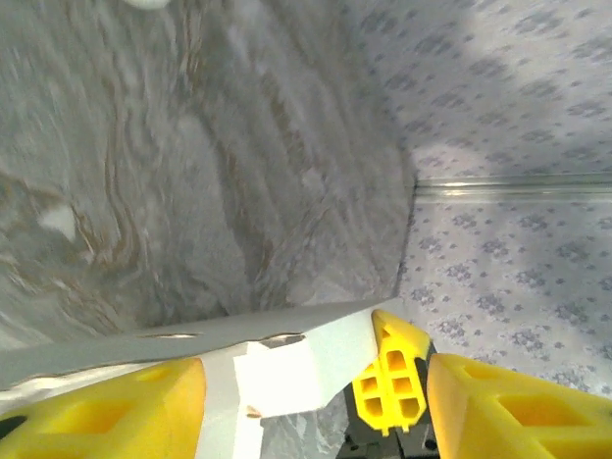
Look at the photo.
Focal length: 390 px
**Question:** Give the depth of the spot at (x=33, y=279) relative to the camera. No need to be exact.
**Answer:** 21 centimetres

**Question:** Which is closer: the spot at (x=150, y=442), the spot at (x=383, y=427)?
**Answer:** The spot at (x=150, y=442)

**Question:** Which lies at a shorter distance from the camera: the spot at (x=143, y=275) or the spot at (x=13, y=271)?
**Answer:** The spot at (x=13, y=271)

